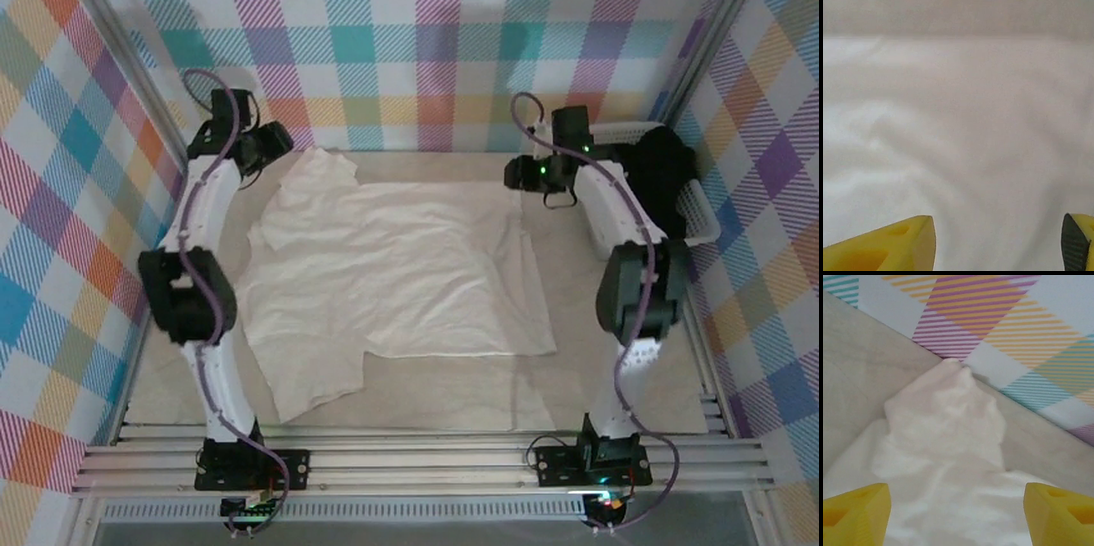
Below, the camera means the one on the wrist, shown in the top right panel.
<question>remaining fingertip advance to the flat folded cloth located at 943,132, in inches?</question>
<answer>~7 inches</answer>
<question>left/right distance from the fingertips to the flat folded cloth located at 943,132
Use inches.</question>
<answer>left 2 inches</answer>
